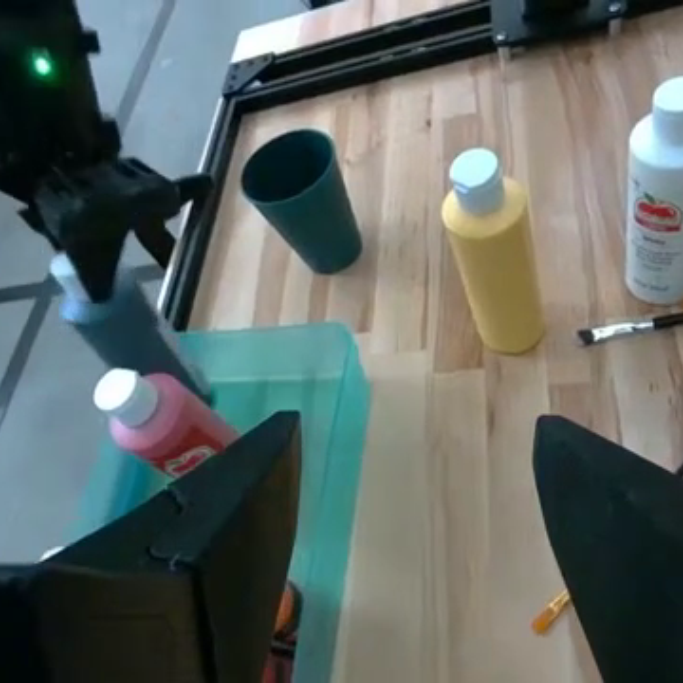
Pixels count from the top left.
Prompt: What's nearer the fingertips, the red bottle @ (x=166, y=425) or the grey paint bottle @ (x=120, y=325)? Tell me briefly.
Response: The red bottle is nearer.

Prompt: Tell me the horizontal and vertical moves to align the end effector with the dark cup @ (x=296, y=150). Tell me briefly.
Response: 70 mm to the left and 34 mm up, roughly.

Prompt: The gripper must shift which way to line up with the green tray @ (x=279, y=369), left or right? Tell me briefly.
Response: Left, that's it.

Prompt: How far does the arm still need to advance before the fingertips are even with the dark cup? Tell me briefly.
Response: Looks like 439 mm.

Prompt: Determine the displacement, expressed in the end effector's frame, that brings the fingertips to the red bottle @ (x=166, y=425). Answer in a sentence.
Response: It's 124 mm to the left, 104 mm down and 212 mm forward in the gripper's frame.

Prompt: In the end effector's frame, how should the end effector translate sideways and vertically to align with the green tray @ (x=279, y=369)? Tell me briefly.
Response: Go 82 mm to the left and 132 mm down.

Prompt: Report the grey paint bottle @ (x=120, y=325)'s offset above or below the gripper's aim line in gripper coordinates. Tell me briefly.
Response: It's 62 mm down.

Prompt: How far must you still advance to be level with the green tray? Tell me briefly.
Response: 368 mm or so.

